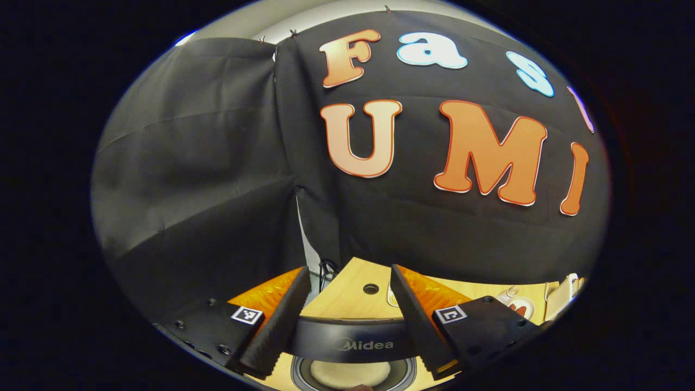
Say the depth of the surface at (229, 120). Roughly is fine.
Answer:
Roughly 51 centimetres from the viewpoint.
What is the distance between the camera and the surface at (454, 228)? Roughly is fine.
Answer:
49 centimetres, roughly.
Range to the surface at (406, 128)? Roughly is fine.
Answer:
Maybe 46 centimetres.
Let me know the depth of the surface at (437, 287). Roughly is fine.
Answer:
Around 10 centimetres.
Tell me the distance from the viewpoint to the surface at (220, 94). Roughly is fine.
Answer:
About 43 centimetres.
